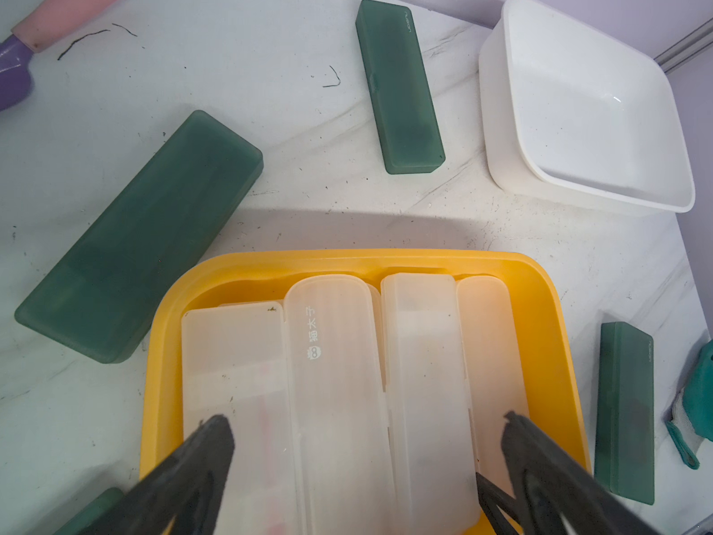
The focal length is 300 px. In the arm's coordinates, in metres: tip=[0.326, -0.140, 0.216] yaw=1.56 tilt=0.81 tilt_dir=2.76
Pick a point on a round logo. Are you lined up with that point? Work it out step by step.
Round logo: pixel (314, 353)
Where the gripper would land if lowered vertically: (305, 387)
Offset right in the image ≈ 0.006 m
Offset up in the image ≈ 0.023 m
Image right, in the arm's axes = (cos(yaw), sin(yaw)) = (cos(1.56), sin(1.56)) = (0.011, 1.000)
Image up, in the arm's axes = (-sin(yaw), cos(yaw)) = (-1.000, 0.011)
Move = offset right × image right + offset up × image up = 0.006 × (0.011, 1.000) + 0.023 × (-1.000, 0.011) = (-0.023, 0.006) m
Target = tip + move = (0.326, -0.140) + (-0.023, 0.006) = (0.303, -0.134) m
Length of the move = √((-0.023)² + 0.006²) = 0.024 m
Lined up (within 0.02 m)? 0.024 ≥ 0.02, so no
